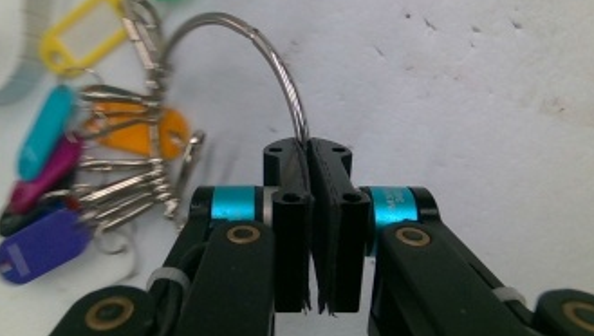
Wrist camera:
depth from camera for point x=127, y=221 166 millimetres
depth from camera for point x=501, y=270 158 millimetres
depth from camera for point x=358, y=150 159 millimetres
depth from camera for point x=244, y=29 157 millimetres
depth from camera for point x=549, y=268 156 millimetres
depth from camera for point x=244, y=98 162 millimetres
